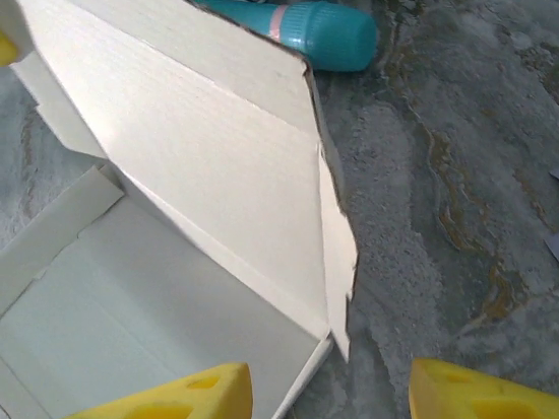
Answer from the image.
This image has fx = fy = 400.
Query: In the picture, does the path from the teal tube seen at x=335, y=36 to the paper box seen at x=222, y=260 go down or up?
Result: down
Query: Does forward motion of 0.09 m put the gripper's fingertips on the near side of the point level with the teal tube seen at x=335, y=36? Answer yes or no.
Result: yes
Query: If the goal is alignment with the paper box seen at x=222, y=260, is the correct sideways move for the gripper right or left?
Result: left
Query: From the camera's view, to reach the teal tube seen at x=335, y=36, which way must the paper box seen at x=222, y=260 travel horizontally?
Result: right
